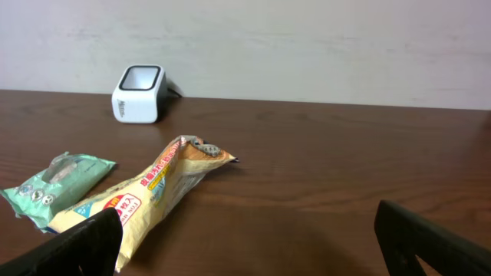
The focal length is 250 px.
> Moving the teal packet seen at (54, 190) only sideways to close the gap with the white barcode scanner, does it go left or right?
right
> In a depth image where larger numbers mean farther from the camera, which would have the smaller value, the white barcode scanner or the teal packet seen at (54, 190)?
the teal packet
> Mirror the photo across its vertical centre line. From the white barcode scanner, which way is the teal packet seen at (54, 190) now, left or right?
right
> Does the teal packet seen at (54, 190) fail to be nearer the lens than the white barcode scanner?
no
